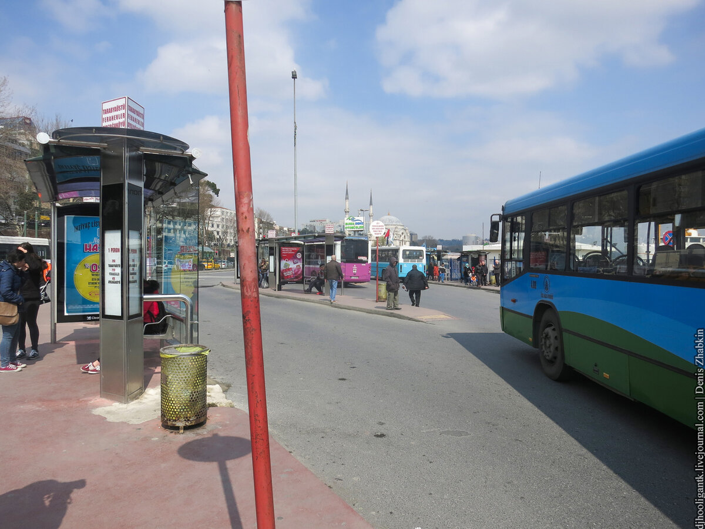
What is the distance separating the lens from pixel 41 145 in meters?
5.93

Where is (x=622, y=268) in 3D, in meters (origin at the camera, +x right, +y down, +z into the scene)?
(2.96, 0.04, 5.45)

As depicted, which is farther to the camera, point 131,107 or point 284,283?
point 284,283

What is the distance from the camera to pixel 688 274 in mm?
4379

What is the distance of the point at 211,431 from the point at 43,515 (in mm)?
1845

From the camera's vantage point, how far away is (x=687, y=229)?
4.50 metres

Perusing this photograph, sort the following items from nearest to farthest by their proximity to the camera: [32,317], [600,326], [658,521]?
[658,521]
[600,326]
[32,317]

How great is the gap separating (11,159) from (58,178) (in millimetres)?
28550

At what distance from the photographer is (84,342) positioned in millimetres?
9961

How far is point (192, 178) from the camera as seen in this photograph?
7000mm

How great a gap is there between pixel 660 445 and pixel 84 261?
893cm

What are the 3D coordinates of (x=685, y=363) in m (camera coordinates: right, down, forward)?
(2.86, 0.85, 4.27)

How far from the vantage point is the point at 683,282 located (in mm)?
4422

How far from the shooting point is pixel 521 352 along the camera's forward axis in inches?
381

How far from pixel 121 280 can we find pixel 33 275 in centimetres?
329

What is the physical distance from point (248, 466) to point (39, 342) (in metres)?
7.98

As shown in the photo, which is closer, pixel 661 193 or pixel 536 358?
pixel 661 193

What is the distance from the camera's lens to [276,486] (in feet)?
12.7

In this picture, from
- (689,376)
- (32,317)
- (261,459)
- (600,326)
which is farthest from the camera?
(32,317)

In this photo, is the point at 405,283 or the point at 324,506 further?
the point at 405,283

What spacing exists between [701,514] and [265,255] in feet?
87.2

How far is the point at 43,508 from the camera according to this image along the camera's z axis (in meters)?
3.51

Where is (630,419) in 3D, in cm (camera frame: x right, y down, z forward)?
(317, 178, 569)
